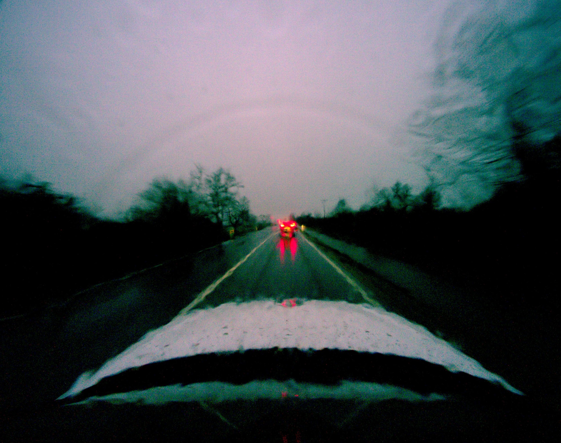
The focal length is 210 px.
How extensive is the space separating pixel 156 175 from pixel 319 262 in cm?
1458

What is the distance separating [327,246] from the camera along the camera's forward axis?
13455 mm

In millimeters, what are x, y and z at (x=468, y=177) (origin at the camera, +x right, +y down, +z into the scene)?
(10700, -2452, 12197)

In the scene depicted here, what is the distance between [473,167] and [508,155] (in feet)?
7.33

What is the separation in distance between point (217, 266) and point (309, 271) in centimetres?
307

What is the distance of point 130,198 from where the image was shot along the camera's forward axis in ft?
51.2

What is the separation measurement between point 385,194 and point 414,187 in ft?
6.12

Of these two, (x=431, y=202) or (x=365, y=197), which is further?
(x=431, y=202)

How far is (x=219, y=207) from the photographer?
29419 millimetres

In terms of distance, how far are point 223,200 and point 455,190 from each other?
79.3 feet

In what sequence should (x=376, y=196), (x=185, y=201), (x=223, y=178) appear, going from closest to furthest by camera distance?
(x=376, y=196)
(x=185, y=201)
(x=223, y=178)

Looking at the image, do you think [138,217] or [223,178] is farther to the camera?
[223,178]

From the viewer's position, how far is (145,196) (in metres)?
15.8

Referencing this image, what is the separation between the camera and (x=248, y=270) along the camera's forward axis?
6730 millimetres

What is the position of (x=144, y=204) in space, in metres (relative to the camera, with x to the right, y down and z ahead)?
(-11.14, -1.22, 16.71)

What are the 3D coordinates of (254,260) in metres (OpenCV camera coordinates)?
(-1.19, 1.58, 8.36)

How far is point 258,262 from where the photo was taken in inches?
316

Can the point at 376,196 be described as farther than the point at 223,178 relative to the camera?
No

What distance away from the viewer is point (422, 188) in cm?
1386

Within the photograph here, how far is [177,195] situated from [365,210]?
599 inches

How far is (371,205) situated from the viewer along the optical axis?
1652cm

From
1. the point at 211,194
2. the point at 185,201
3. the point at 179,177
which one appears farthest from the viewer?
the point at 211,194

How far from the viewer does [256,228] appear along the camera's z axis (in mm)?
42270
